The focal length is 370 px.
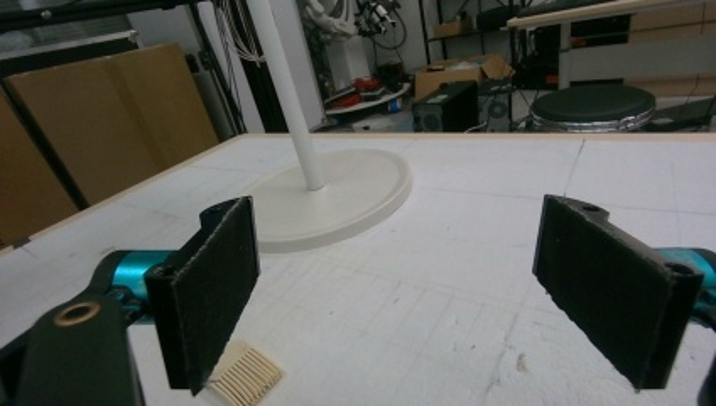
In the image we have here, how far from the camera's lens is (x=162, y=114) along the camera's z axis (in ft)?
6.54

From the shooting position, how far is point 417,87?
284.9cm

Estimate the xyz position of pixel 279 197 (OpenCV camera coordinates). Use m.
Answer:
(-0.088, -0.005, 0.408)

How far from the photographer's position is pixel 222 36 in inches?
57.52

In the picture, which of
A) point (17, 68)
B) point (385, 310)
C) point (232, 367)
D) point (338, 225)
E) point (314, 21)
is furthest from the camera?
point (314, 21)

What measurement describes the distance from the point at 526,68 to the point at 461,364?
3.08 meters

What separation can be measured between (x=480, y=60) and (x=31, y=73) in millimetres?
2640

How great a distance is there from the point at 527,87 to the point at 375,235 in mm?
2973

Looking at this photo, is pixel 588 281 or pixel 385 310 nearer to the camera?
pixel 588 281

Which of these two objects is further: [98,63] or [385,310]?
[98,63]

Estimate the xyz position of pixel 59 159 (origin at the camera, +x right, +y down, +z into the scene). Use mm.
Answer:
(-1390, -196, 1693)

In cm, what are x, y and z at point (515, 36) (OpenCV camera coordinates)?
(121.1, -127.3, 280.6)

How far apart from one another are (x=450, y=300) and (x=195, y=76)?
2.49m

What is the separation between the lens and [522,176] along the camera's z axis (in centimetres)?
34.7

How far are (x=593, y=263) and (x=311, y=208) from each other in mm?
303

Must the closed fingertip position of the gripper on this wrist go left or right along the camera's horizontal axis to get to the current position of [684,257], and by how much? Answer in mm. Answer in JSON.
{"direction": "right", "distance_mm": 55}

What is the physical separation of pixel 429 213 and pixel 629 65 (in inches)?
71.32

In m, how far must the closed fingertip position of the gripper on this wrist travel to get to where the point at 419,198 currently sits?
0.25

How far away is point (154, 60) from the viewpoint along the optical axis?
193.7cm

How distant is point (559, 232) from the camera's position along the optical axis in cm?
9.0

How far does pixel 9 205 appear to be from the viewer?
5.239ft

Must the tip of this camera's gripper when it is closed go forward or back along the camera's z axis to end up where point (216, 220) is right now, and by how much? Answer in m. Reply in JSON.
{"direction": "back", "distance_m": 0.030}

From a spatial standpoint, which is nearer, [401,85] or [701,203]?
[701,203]

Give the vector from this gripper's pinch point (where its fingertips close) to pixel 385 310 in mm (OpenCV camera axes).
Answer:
(9, 64, 125)

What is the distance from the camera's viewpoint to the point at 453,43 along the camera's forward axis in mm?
3341

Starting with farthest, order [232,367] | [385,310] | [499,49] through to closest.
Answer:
[499,49], [385,310], [232,367]

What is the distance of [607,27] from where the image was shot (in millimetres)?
2091
